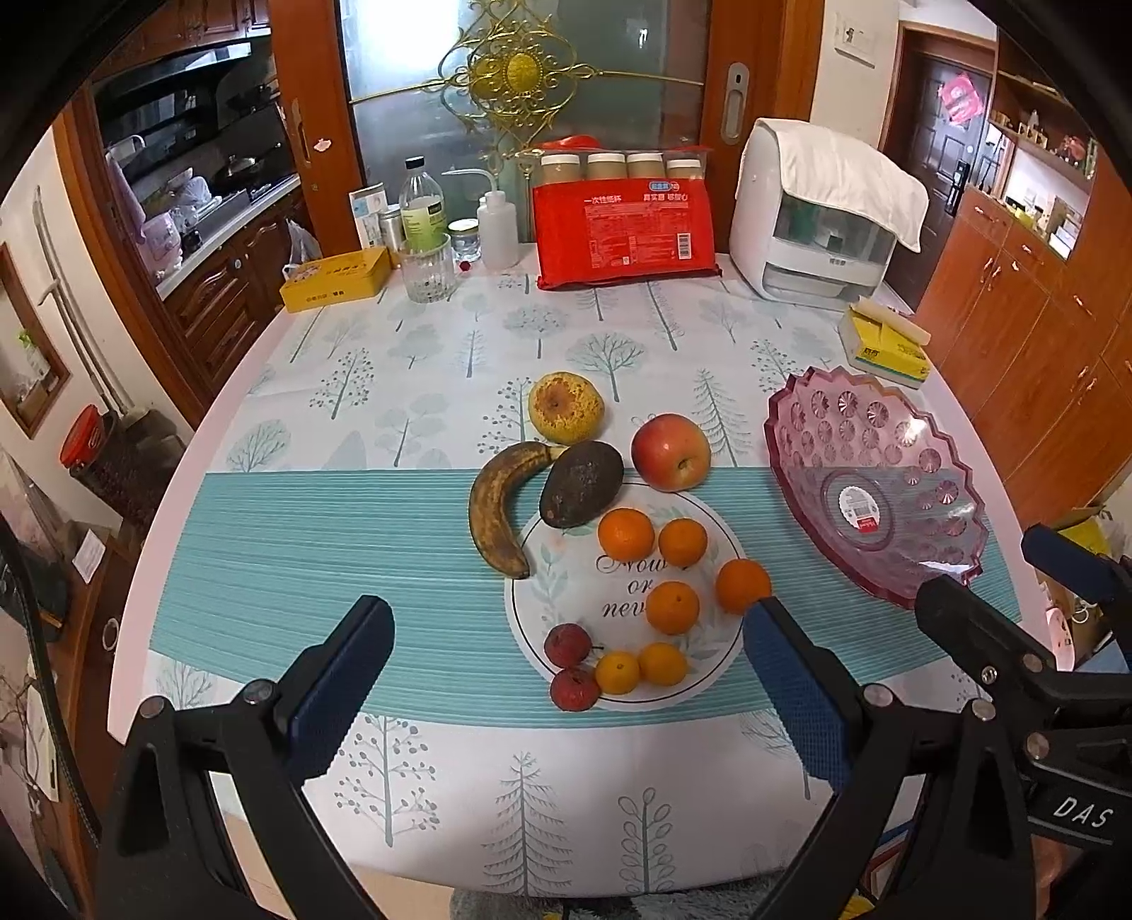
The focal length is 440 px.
Query: Identify whichever of the teal striped runner @ x=318, y=566 and the table @ x=396, y=396 lies farther from the camera.
Result: the table
Query: Edge to edge, how wide is the apple @ x=671, y=453? Roughly is fine. Write numbers in words.
Result: three inches
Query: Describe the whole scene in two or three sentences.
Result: A table with a tree-patterned cover and a teal striped band holds assorted fruit, some of it on a printed round mat, with a pink clear bowl to the right. Behind the fruit are bottles, a red package, a yellow box and a white appliance with a cloth on top. A kitchen is visible on the left, and wooden cabinets and a dark door are on the right.
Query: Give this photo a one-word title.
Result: Fruit
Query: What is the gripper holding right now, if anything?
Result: Nothing, it's empty
Query: How far away from the viewer does the round mat @ x=566, y=594 sit? Roughly is fine. Write numbers in words.
Result: thirteen inches
